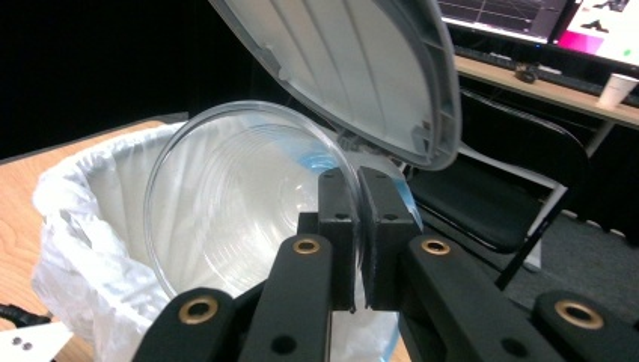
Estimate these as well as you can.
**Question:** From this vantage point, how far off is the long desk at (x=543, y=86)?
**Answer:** It's roughly 1.21 meters from the lens.

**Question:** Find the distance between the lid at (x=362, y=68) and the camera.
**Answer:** It's about 0.19 meters away.

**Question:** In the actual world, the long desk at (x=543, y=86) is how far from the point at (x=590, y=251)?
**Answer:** approx 0.96 meters

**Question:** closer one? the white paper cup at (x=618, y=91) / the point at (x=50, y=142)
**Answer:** The white paper cup at (x=618, y=91) is closer.

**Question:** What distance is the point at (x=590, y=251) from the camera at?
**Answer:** I'd say 1.61 meters.

